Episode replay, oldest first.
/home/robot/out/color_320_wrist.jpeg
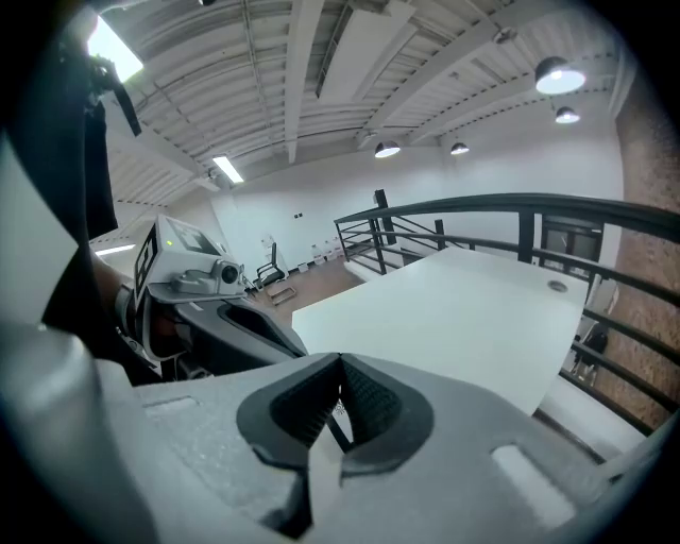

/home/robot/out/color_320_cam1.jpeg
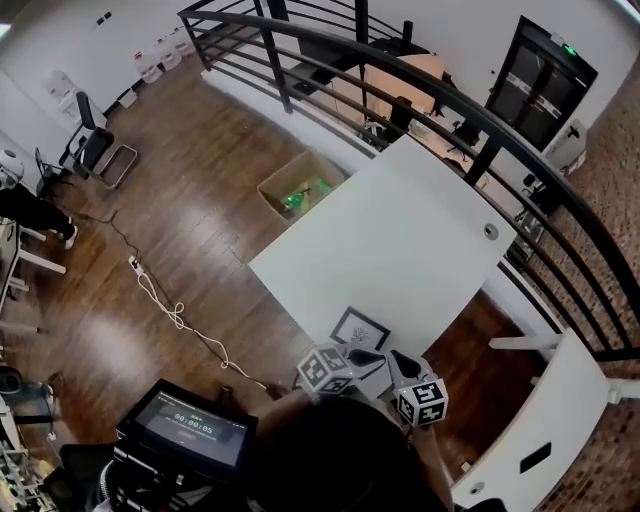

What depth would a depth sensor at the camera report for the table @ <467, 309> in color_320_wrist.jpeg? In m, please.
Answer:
The z-distance from the camera to the table @ <467, 309> in color_320_wrist.jpeg is 0.3 m.
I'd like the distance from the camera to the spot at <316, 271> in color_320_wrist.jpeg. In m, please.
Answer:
The z-distance from the camera to the spot at <316, 271> in color_320_wrist.jpeg is 3.5 m.
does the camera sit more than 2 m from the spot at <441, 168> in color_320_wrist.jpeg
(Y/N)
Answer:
Y
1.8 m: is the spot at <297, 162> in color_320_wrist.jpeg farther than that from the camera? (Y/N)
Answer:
Y
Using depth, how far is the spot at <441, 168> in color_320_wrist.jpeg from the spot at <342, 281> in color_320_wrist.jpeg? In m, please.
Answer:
The estimated distance from the spot at <342, 281> in color_320_wrist.jpeg to the spot at <441, 168> in color_320_wrist.jpeg is 4.6 m.
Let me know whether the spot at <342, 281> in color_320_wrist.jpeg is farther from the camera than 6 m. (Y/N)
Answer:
N
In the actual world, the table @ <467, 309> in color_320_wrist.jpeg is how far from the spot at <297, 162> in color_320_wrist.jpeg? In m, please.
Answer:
The spot at <297, 162> in color_320_wrist.jpeg lies at a distance from the table @ <467, 309> in color_320_wrist.jpeg of about 4.2 m.
